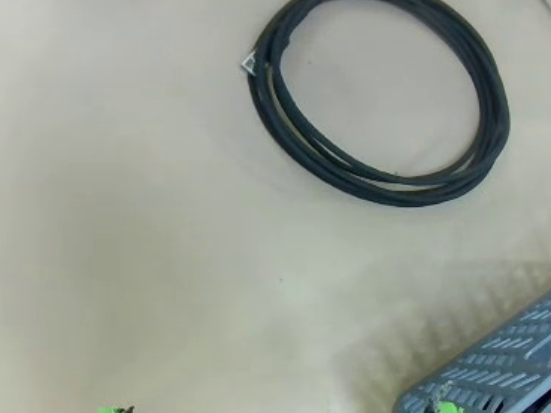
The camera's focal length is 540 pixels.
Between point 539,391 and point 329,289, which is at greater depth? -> It's point 329,289.
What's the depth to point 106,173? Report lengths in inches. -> The depth is 12.1 in.
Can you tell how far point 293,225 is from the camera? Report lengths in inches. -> About 12.5 in from the camera.
